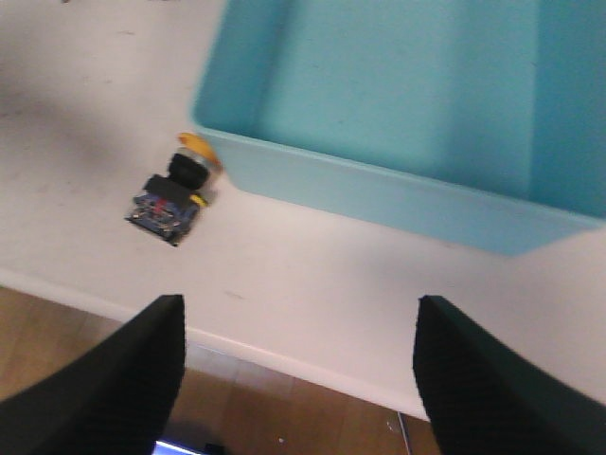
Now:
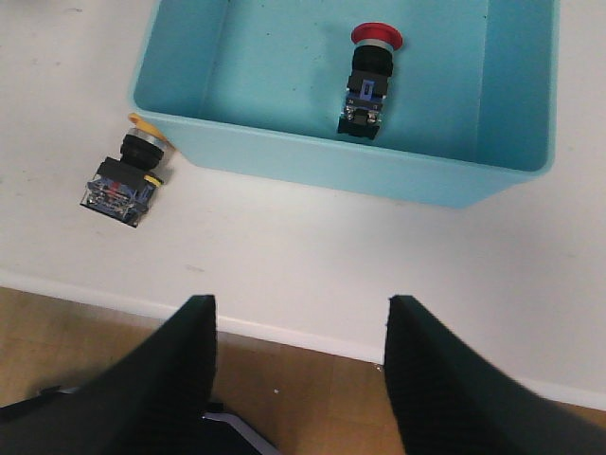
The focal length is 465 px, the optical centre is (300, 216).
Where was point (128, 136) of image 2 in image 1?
[177, 154]
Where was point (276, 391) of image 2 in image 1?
[280, 439]
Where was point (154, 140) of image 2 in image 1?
[203, 161]
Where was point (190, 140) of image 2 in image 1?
[243, 161]
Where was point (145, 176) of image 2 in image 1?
[191, 196]
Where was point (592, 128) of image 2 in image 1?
out of view
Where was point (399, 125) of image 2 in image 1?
[445, 163]
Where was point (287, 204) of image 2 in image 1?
[329, 233]
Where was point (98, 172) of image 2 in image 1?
[144, 188]
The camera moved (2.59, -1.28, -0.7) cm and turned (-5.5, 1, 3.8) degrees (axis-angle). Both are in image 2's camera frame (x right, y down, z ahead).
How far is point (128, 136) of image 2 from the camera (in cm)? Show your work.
In image 1: (177, 154)
Lens distortion: small
Without the rotation = (177, 154) rotated by (5.5, -1, -3.8) degrees = (161, 116)
Shift in x = 161 - 128 = 33 px
Pixels from centre = 161 - 300 = -139 px
Depth = (focal length * move right - pixels from centre * move ahead) / shift = (465 * 2.59 - (-139) * (-0.7)) / 33 = (1204.35 - 97.3) / 33 = 1107.05 / 33 = 33.5 cm
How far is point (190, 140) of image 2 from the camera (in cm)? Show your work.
In image 1: (243, 161)
Lens distortion: small
Without the rotation = (243, 161) rotated by (5.5, -1, -3.8) degrees = (229, 119)
Shift in x = 229 - 190 = 39 px
Pixels from centre = 229 - 300 = -71 px
Depth = (focal length * move right - pixels from centre * move ahead) / shift = (465 * 2.59 - (-71) * (-0.7)) / 39 = (1204.35 - 49.7) / 39 = 1154.65 / 39 = 29.6 cm
